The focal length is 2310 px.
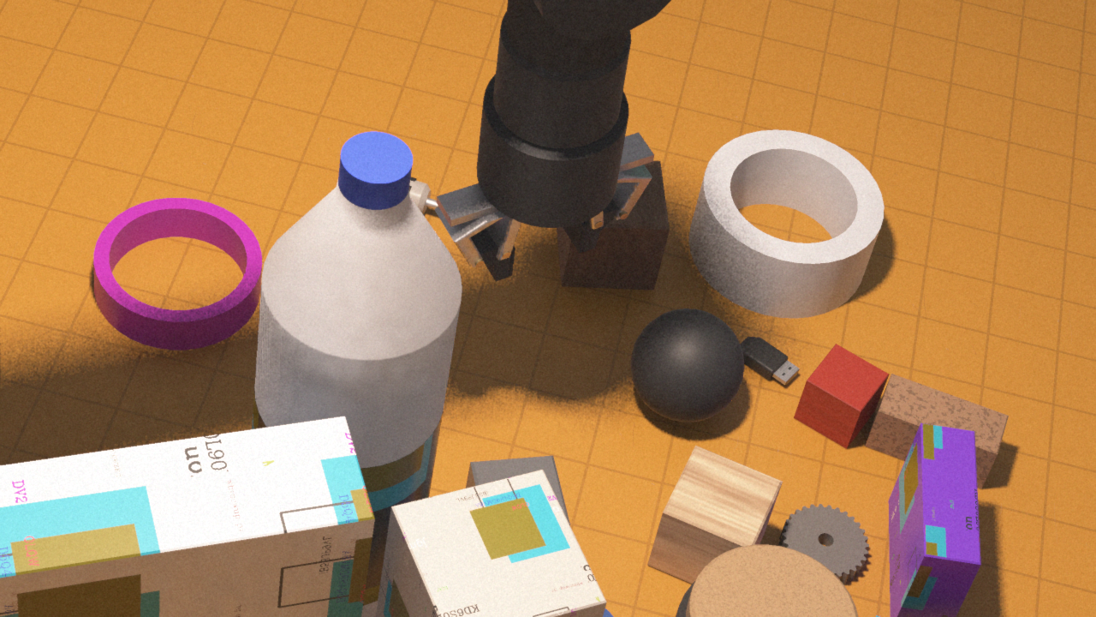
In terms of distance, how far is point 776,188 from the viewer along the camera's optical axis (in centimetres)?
140.3

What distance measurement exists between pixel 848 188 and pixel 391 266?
465 mm

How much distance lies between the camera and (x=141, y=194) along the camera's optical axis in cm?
134.8

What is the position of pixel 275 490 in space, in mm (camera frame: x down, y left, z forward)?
(76, 113, 962)

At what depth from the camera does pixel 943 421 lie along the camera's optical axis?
127.4cm

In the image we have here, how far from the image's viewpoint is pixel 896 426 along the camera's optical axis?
127.7 cm

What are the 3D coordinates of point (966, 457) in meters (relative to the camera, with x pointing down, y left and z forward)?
(0.078, -0.219, 1.210)

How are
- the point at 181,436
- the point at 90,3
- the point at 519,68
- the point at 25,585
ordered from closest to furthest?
the point at 25,585 < the point at 519,68 < the point at 181,436 < the point at 90,3

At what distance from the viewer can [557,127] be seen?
42.92 inches

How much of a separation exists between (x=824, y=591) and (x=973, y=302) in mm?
336

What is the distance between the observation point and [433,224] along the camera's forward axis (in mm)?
1364

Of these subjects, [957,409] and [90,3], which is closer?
[957,409]

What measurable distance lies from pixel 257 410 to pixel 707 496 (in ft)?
0.851

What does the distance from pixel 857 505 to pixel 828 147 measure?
0.233 m

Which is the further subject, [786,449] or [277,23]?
[277,23]

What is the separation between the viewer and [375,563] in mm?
1112

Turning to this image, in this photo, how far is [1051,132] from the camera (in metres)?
1.491
